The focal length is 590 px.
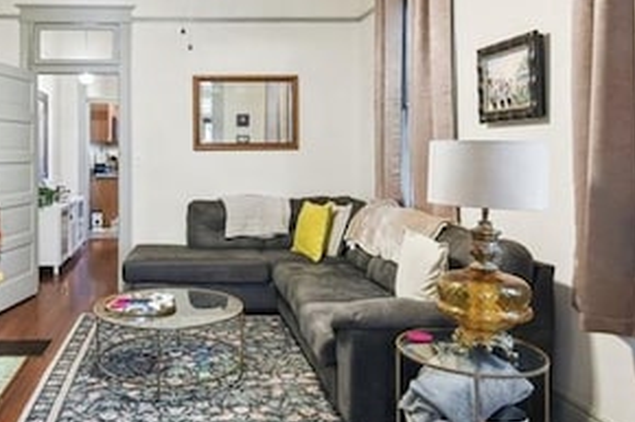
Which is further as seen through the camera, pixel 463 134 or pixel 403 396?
pixel 463 134

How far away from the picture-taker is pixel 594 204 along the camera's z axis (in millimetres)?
2540

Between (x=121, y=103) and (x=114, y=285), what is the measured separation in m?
1.88

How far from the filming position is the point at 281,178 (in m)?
5.79

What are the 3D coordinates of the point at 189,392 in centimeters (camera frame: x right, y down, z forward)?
(-72, 98, 321)

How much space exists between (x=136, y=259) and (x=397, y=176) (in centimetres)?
217

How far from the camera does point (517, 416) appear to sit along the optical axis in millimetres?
2530

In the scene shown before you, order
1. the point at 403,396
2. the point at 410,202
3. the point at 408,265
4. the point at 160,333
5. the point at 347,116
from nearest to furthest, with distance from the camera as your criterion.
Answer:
1. the point at 403,396
2. the point at 408,265
3. the point at 160,333
4. the point at 410,202
5. the point at 347,116

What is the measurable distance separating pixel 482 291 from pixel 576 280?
43cm

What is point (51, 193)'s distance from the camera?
19.5 feet

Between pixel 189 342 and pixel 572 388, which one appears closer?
pixel 572 388

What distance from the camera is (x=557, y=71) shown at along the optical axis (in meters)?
3.04

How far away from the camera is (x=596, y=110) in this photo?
8.25ft

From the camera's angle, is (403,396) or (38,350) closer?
(403,396)

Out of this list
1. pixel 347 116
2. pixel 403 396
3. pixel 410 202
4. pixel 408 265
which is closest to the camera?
pixel 403 396

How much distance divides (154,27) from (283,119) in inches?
60.5

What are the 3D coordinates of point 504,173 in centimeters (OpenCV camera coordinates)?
(65, -15, 237)

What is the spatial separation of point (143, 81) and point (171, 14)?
706mm

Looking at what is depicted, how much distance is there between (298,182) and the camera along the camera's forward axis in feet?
19.2

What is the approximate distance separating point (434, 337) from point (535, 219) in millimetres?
896

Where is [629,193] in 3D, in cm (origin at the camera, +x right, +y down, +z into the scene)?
(113, -8, 253)

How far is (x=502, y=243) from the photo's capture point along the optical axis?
309 centimetres

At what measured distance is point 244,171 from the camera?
5.69 m
